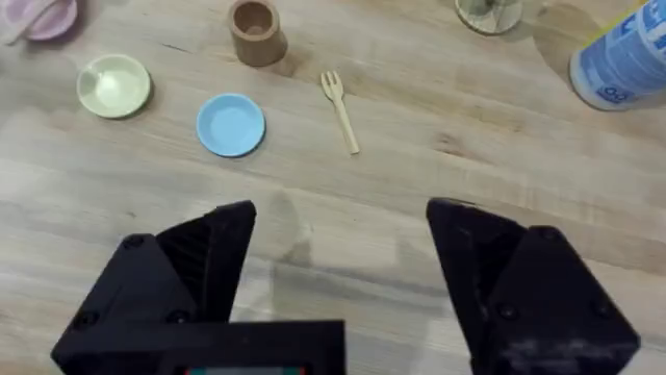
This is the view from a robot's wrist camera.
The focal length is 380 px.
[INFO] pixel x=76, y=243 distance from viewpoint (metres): 0.411
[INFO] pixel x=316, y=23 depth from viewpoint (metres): 0.507
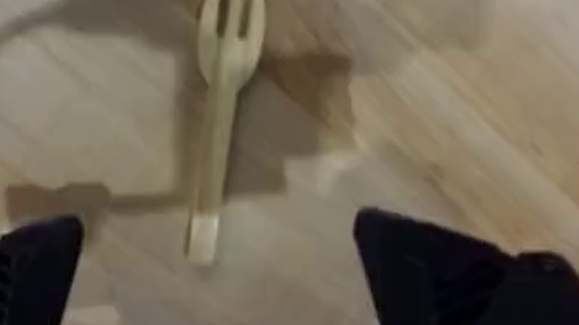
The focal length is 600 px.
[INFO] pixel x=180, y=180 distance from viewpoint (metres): 0.245
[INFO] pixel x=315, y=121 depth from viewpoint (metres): 0.254
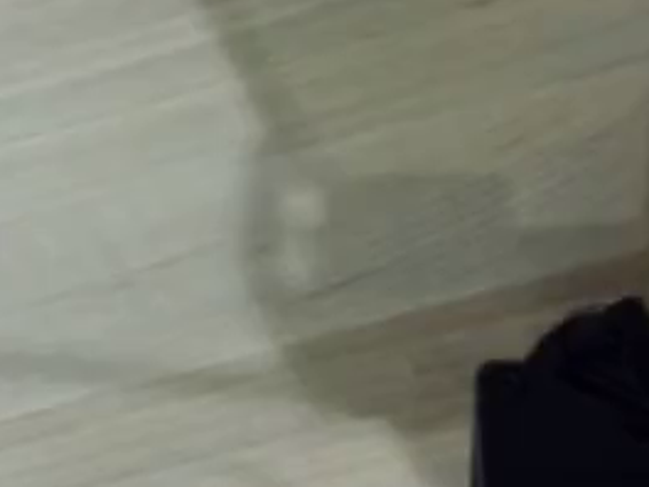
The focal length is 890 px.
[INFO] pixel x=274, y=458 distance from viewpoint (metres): 0.224
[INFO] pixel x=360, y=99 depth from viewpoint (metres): 0.178
